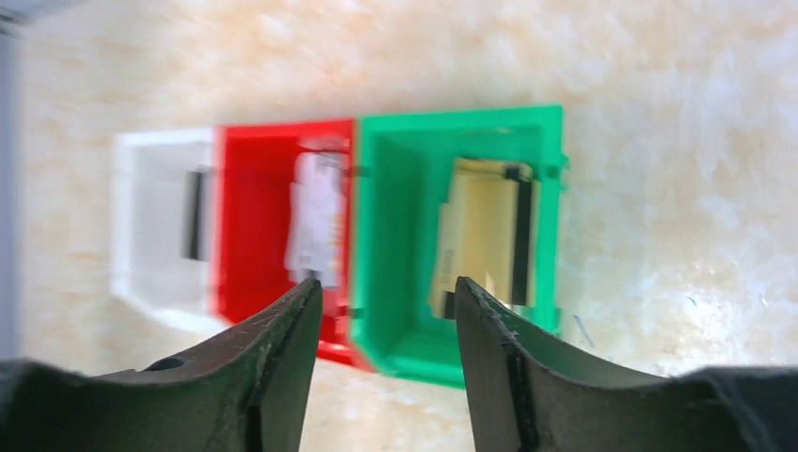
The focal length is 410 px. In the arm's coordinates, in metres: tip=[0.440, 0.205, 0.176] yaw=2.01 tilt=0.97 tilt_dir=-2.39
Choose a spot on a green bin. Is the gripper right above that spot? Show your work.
Green bin: pixel (423, 357)
Where the gripper would land: (480, 264)
Error right in the picture ≈ -0.034 m
Error up in the picture ≈ -0.063 m
Picture right, in the arm's axes = (cos(yaw), sin(yaw)) = (cos(2.01), sin(2.01)) = (-0.425, 0.905)
Picture up, in the arm's axes = (-sin(yaw), cos(yaw)) = (-0.905, -0.425)
Move = error right × picture right + error up × picture up = -0.034 × (-0.425, 0.905) + (-0.063) × (-0.905, -0.425) = (0.071, -0.004) m
Goal = tip + move = (0.440, 0.205) + (0.071, -0.004) = (0.511, 0.201) m
Length of the move = √(0.071² + (-0.004)²) = 0.071 m
Lined up (within 0.02 m)? 0.071 ≥ 0.02, so no
